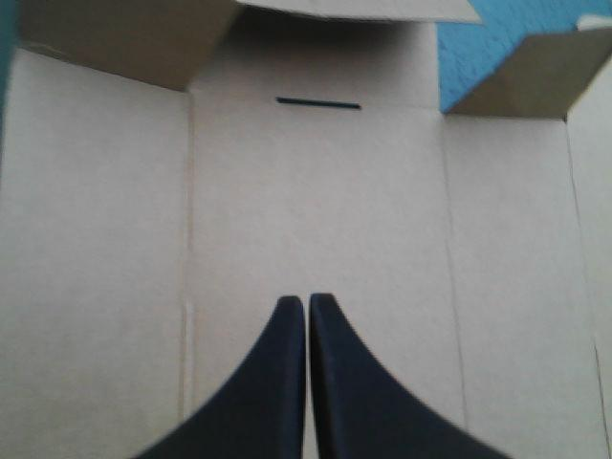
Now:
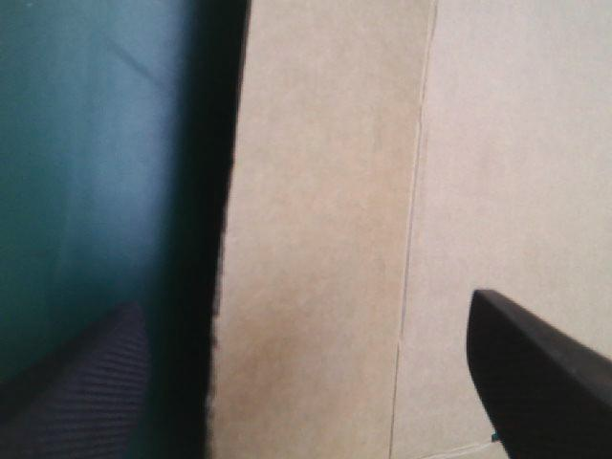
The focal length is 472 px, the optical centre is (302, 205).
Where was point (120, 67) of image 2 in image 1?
out of view
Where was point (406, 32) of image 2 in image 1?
[161, 243]
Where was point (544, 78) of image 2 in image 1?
[303, 249]
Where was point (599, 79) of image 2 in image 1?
[365, 240]
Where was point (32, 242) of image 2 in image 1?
out of view
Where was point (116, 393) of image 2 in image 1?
on the gripper
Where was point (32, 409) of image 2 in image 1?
on the gripper
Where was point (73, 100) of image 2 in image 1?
out of view
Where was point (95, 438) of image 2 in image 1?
on the gripper
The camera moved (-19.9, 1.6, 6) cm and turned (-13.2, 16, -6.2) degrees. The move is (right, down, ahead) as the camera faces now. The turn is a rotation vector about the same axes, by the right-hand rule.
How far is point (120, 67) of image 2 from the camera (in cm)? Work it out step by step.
Same point in image 1: out of view, so can't triangulate
Depth by eye ≈ 14.3 cm
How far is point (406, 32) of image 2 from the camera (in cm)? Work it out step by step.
Same point in image 1: (161, 243)
Lens distortion: small
Without the rotation = (161, 243) rotated by (13.2, -16, 6.2) degrees = (-1, 105)
Disparity in x = -1 - 406 = -407 px
Pixels from centre = -1 - 302 = -303 px
Depth = (focal length * move right - pixels from centre * move ahead) / disparity = (472 * (-19.9) - (-303) * 6) / (-407) = (-9392.8 - (-1818)) / (-407) = -7574.8 / (-407) = 18.6 cm
